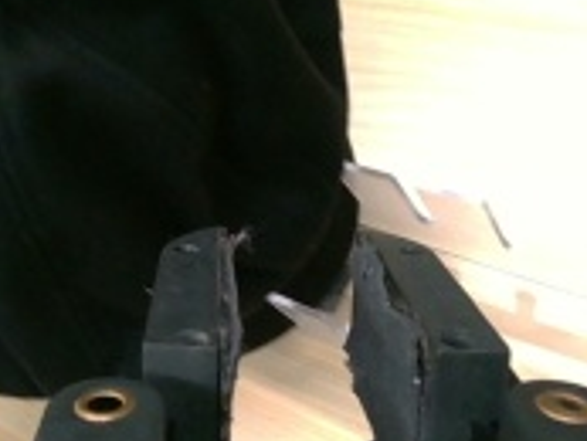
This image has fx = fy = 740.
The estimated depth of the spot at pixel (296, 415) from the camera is 13.4 inches.
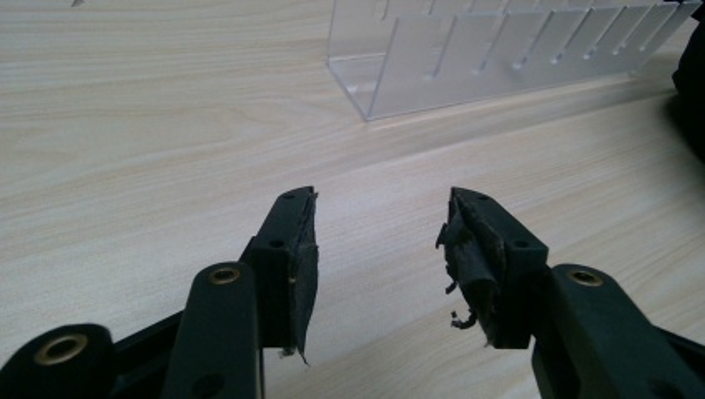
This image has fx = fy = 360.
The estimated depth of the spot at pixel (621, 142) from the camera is 10.7 inches.
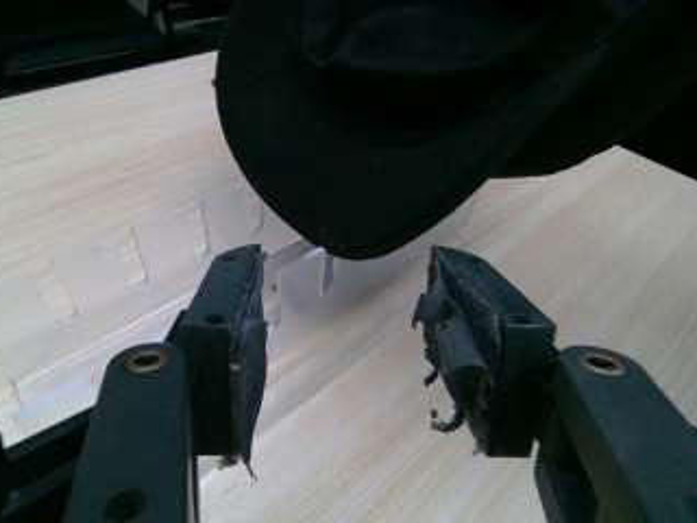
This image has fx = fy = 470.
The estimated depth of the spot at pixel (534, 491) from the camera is 9.1 inches.
